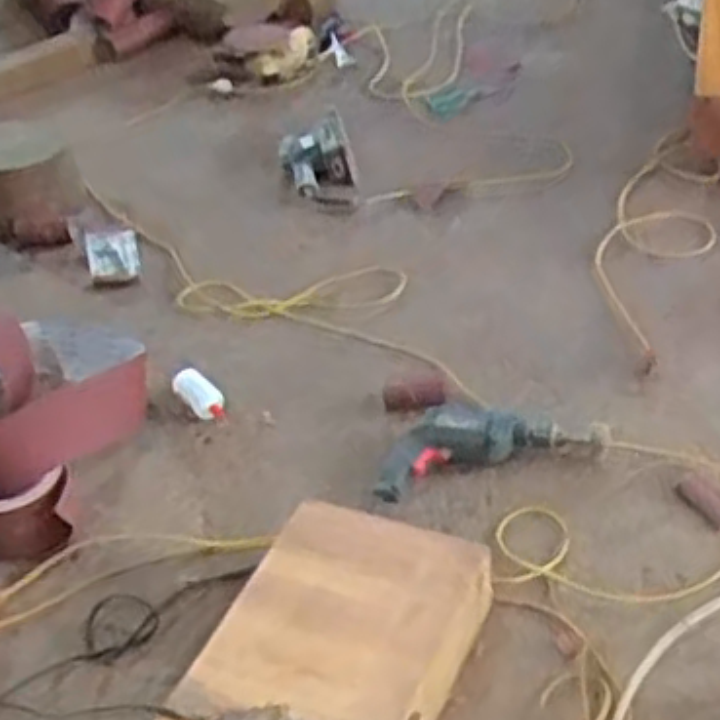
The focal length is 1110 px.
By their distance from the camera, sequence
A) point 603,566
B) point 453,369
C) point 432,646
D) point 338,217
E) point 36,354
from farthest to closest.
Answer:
point 338,217 → point 36,354 → point 453,369 → point 603,566 → point 432,646

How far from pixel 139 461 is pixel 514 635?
2.307 feet

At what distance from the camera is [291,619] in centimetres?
142.4

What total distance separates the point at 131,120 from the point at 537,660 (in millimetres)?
1764

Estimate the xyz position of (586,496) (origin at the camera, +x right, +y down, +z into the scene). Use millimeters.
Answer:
(353, 213, 1702)

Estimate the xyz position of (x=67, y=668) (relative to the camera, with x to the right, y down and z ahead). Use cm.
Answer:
(-40.0, 42.6, 156.0)

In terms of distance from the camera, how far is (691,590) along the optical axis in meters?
1.517

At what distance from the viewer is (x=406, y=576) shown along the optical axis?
4.895 feet

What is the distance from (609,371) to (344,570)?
0.657m

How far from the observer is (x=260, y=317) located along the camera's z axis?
7.236ft

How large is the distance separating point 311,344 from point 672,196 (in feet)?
2.784

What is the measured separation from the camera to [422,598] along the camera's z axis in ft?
4.805

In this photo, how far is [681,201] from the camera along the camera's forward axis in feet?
7.604

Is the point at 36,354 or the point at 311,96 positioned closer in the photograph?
the point at 36,354

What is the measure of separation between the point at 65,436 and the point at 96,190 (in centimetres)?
78.6

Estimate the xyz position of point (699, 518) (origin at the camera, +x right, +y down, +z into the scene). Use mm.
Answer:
(516, 240, 1641)

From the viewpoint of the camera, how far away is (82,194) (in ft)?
8.198

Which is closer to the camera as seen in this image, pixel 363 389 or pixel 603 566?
pixel 603 566

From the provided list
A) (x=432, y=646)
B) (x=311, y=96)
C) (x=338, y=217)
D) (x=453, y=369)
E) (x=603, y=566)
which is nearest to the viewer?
(x=432, y=646)

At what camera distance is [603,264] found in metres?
2.145

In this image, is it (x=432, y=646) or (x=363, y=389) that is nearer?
(x=432, y=646)

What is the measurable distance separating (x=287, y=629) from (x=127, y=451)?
564mm

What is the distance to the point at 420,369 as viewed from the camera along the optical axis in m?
1.959
